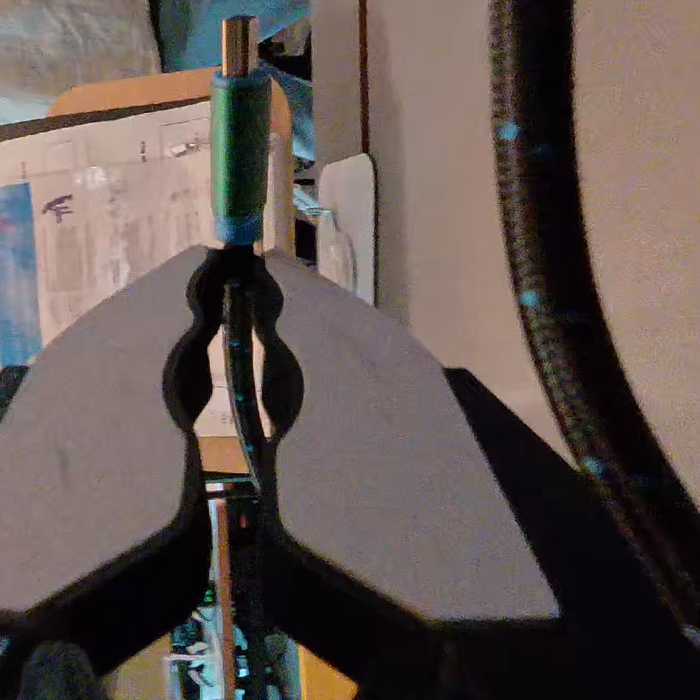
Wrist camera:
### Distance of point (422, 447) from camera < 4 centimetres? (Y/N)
N.

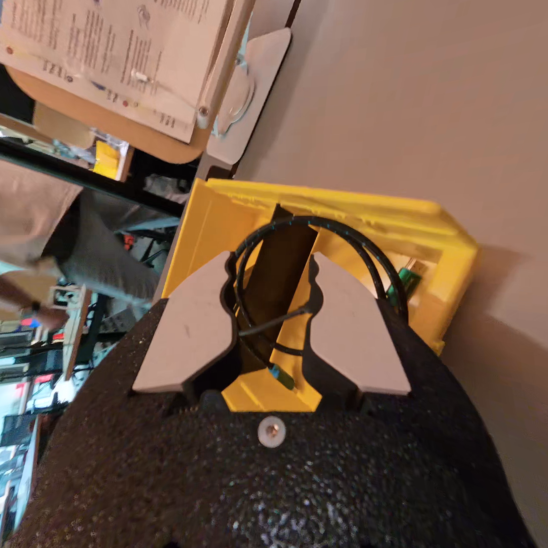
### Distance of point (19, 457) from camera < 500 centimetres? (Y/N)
Y.

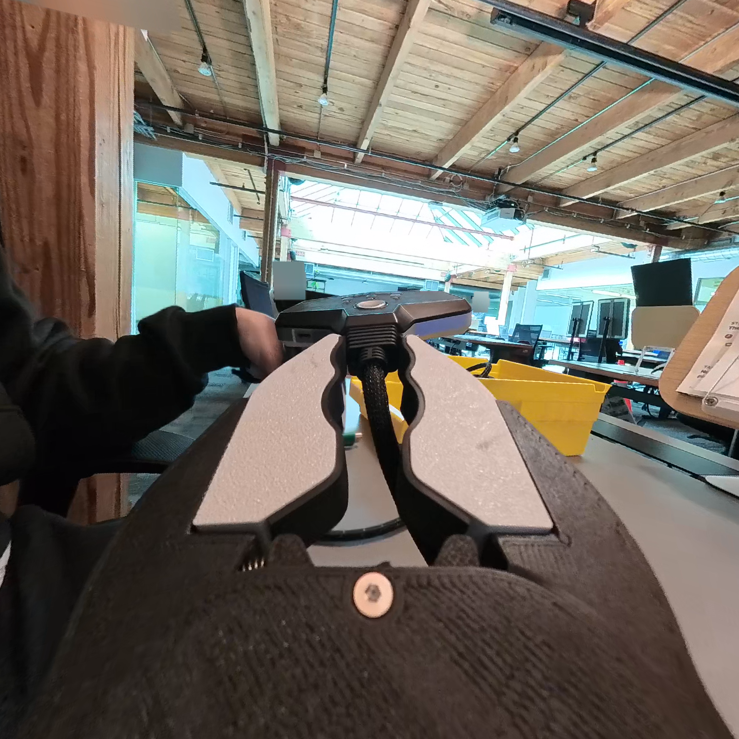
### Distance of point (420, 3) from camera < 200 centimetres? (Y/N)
N.

